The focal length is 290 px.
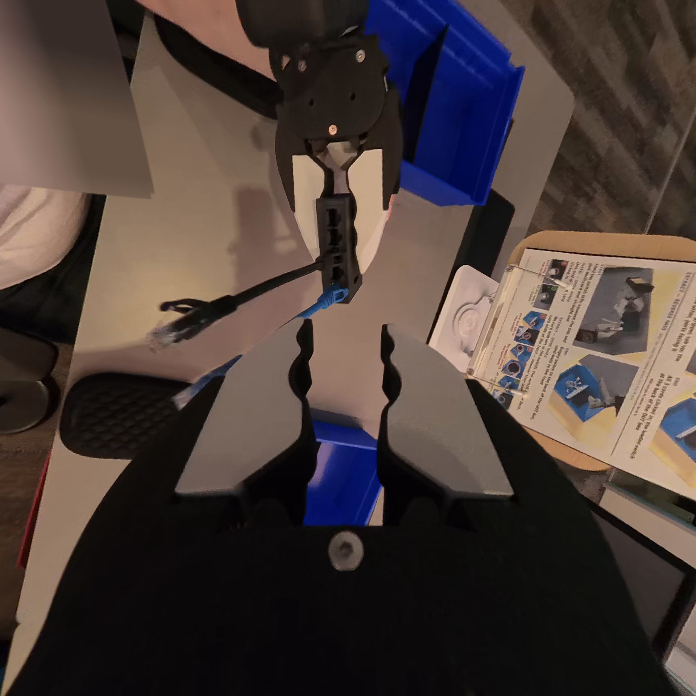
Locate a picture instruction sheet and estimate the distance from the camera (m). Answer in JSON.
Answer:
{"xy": [602, 357], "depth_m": 0.423}

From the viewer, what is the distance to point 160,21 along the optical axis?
0.330 meters

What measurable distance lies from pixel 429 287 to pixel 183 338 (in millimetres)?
561

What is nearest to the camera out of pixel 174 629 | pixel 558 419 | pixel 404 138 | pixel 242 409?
pixel 174 629

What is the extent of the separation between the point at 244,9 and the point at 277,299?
37.2 centimetres

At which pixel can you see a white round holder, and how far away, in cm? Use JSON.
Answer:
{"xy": [467, 316], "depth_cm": 66.3}

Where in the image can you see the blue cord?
(324,301)

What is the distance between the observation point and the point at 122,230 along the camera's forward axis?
15.04 inches

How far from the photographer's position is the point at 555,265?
47.2 cm

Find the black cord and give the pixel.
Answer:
(241, 301)

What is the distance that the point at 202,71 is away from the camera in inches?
14.48

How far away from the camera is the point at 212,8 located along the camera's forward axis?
26.5 cm

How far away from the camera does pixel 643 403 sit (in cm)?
39.1

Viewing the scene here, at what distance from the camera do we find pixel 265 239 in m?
0.457

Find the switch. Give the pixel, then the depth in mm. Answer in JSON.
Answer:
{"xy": [337, 241], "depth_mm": 235}

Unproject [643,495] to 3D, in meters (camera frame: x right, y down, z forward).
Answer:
(3.494, 1.742, 3.451)

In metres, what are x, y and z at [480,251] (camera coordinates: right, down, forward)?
(0.294, -0.213, 0.647)

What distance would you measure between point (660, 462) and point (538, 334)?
21.9cm

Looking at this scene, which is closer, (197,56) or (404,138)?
(197,56)

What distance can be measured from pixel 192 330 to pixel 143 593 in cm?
9.7

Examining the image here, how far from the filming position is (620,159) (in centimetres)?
192.8

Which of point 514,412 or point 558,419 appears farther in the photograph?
point 514,412
